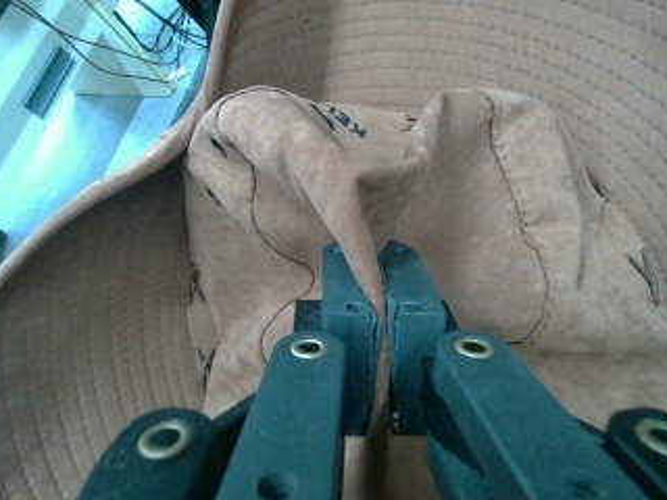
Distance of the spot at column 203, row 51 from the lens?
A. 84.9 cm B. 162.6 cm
B. 162.6 cm
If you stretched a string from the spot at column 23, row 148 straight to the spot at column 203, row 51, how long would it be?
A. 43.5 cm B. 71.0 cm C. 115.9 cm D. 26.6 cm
B. 71.0 cm
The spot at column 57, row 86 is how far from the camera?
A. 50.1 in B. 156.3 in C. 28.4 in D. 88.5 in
A. 50.1 in
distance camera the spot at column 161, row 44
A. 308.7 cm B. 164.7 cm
B. 164.7 cm
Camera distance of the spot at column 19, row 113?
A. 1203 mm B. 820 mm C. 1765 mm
A. 1203 mm
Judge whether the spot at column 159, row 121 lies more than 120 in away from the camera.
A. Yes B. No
B. No
